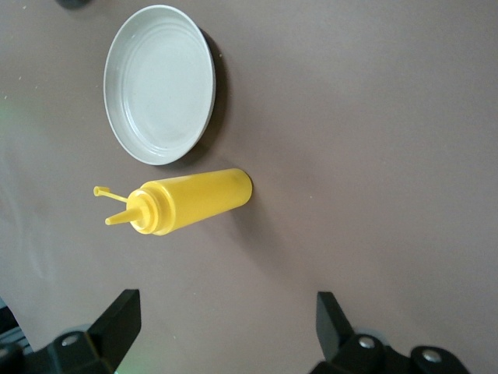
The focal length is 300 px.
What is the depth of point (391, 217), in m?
0.29
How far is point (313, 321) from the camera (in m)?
0.34
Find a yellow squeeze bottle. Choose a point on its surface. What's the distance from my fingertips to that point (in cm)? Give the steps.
Where the fingertips would meet: at (231, 298), depth: about 16.4 cm
Yellow squeeze bottle: at (165, 206), depth: about 25.1 cm
Ahead = object depth - fingertip depth = 25.1 - 16.4 = 8.7 cm
Right of the fingertips: about -6.1 cm
Down from the fingertips: about -4.5 cm
Distance = sqrt(ahead^2 + right^2 + down^2) = sqrt(8.7^2 + (-6.1)^2 + (-4.5)^2) = 11.5 cm
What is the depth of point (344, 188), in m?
0.31
